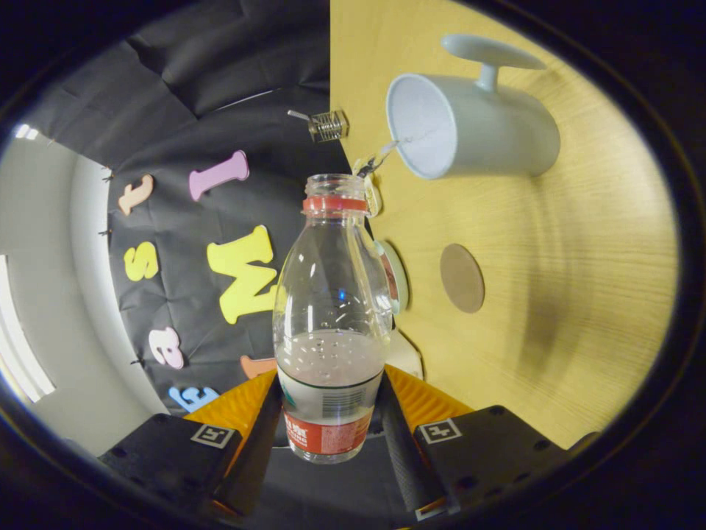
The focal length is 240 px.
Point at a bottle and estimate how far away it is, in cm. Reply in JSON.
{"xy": [330, 309], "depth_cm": 9.8}
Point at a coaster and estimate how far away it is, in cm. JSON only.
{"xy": [462, 277], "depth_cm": 27.8}
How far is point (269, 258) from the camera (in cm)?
86.1
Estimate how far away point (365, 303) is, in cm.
10.0
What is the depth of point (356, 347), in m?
0.10
